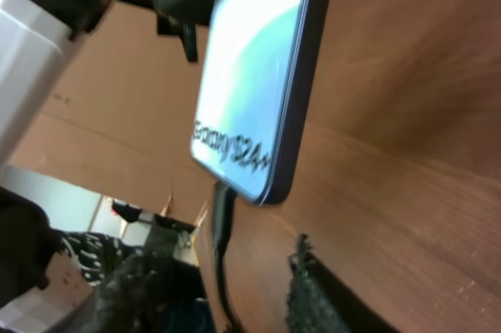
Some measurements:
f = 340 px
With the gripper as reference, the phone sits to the right.
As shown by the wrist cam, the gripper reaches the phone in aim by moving up.
